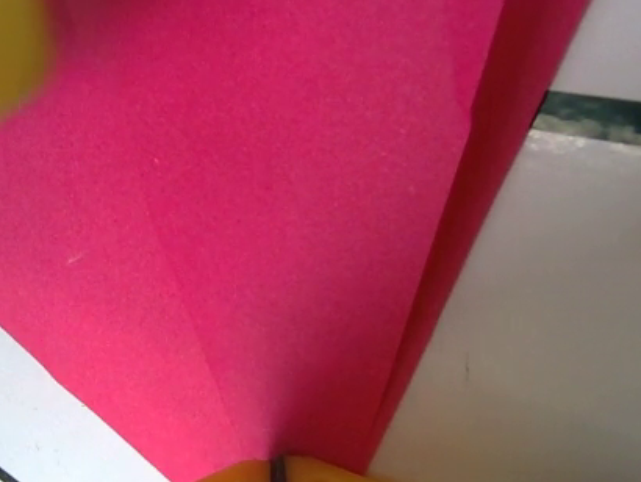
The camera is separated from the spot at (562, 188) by 6.5 centimetres.
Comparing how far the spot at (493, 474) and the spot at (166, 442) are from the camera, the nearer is the spot at (493, 474).
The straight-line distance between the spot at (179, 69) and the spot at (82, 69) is 2.2 centimetres.
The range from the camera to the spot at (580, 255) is 6.6 centimetres.
